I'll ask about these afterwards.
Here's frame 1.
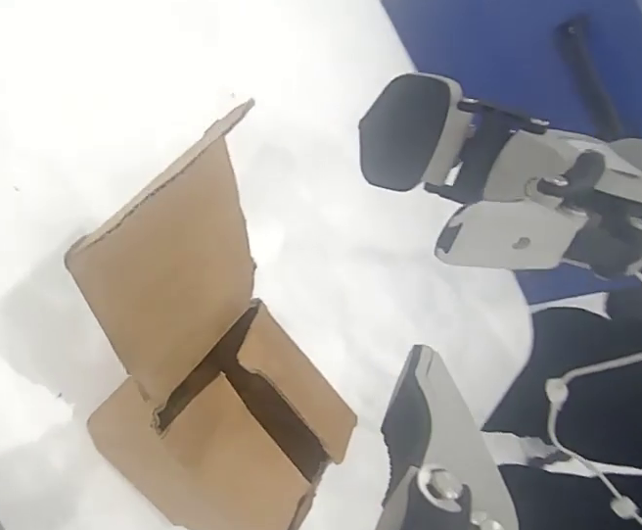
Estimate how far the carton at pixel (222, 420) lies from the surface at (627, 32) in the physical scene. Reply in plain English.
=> 509 millimeters or so.
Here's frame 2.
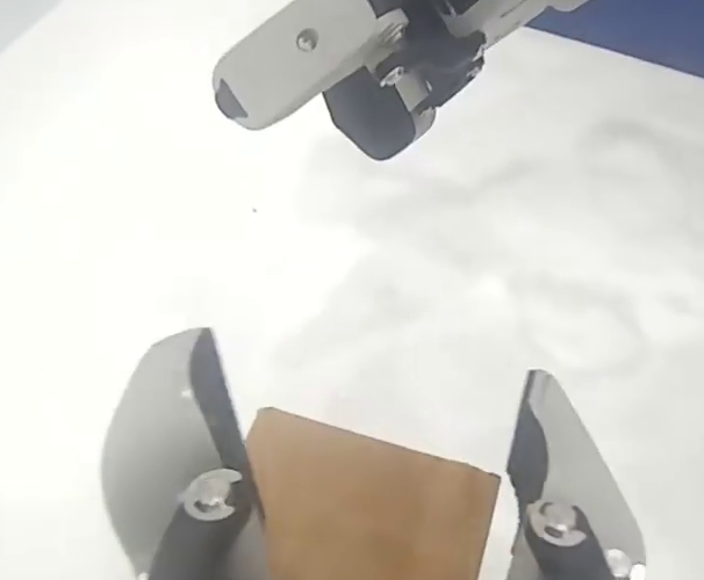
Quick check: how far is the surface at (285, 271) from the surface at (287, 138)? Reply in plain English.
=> Approximately 104 millimeters.
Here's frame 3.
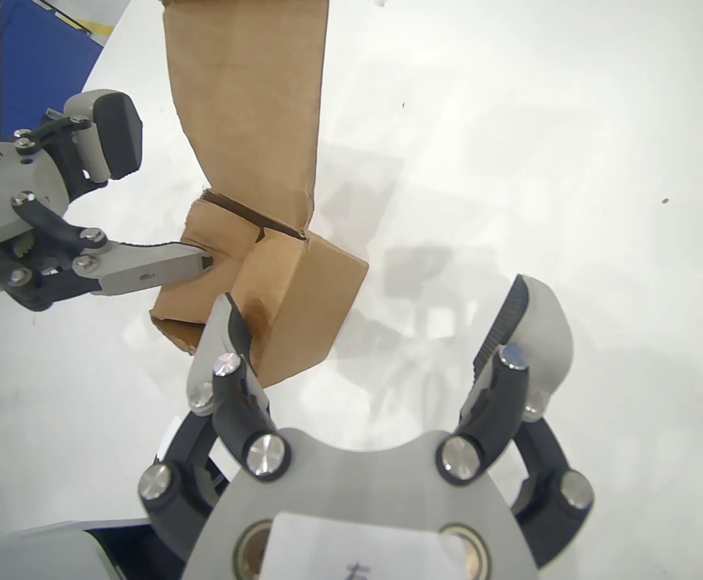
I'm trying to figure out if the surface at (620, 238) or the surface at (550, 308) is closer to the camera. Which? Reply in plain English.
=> The surface at (550, 308) is in front.
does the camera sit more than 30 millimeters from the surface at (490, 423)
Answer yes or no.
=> Yes
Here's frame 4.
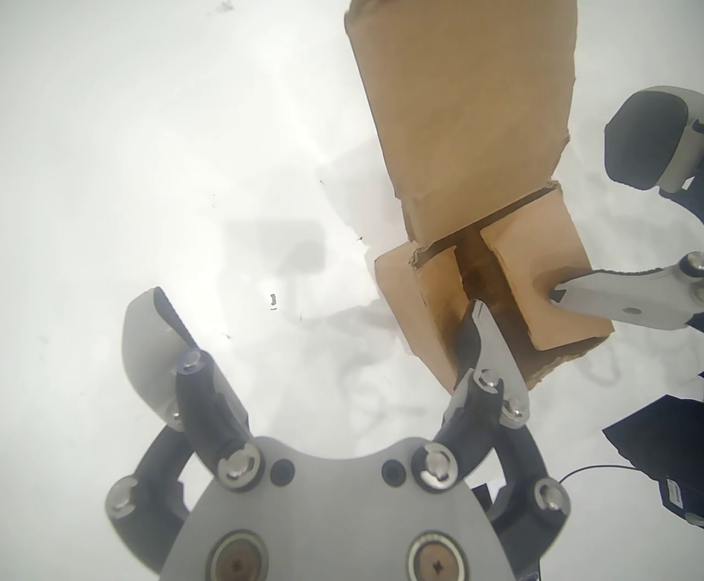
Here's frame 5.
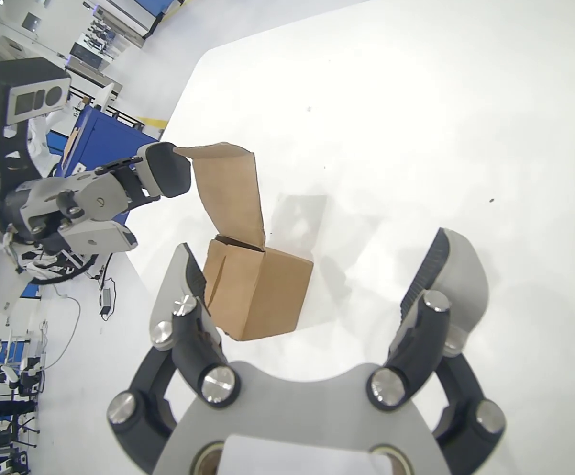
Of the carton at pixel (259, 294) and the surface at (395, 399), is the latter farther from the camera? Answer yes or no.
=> No
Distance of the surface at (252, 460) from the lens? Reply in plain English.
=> Maybe 46 millimeters.
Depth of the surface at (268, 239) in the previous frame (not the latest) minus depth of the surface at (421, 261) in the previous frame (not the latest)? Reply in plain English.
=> It's 74 millimeters deeper.
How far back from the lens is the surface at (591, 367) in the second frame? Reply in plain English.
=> I'd estimate 269 millimeters.
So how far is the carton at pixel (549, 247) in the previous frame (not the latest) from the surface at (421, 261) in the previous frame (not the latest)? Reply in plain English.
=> I'd say 60 millimeters.
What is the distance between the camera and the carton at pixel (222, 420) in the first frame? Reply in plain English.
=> Maybe 177 millimeters.
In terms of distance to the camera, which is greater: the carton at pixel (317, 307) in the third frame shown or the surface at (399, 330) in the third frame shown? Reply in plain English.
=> The surface at (399, 330) in the third frame shown, by depth.
